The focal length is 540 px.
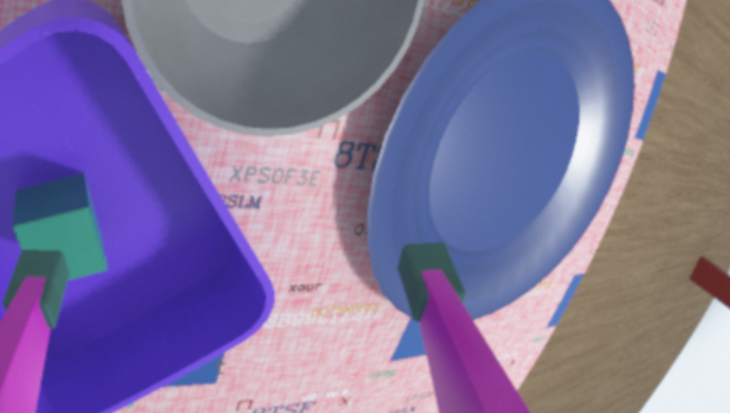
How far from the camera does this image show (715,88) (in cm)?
202.9

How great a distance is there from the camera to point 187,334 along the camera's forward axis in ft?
0.79

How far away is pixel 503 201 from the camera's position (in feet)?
1.18

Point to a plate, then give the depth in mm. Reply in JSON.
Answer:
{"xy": [506, 140], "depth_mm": 333}

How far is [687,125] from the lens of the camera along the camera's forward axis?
198.7 cm

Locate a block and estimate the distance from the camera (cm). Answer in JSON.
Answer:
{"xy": [61, 223], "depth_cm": 18.0}

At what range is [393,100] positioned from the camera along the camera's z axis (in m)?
0.28

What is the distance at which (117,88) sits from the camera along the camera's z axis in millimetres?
197

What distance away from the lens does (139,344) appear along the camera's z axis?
0.24 metres

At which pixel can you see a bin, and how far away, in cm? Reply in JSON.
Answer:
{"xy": [31, 137], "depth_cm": 18.6}

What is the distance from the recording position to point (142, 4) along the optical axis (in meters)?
0.17
